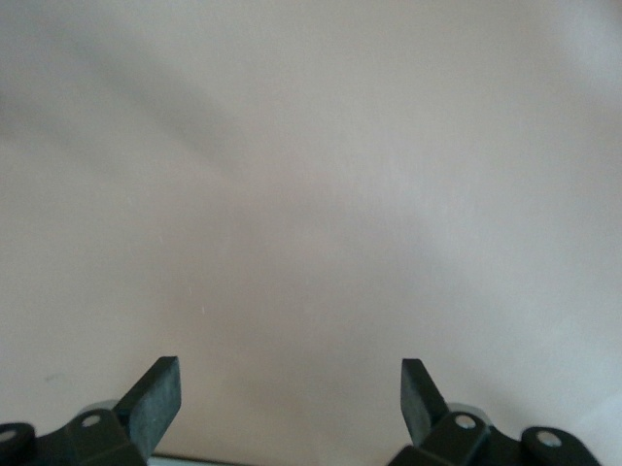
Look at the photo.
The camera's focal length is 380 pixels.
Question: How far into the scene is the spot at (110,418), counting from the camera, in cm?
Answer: approximately 10.9 cm

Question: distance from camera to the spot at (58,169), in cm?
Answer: approximately 31.4 cm

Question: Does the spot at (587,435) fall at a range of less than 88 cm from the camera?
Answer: yes

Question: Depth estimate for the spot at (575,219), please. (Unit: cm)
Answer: approximately 40.1 cm

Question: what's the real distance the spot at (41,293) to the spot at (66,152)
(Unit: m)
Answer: approximately 0.141 m

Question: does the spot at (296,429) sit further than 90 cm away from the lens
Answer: no

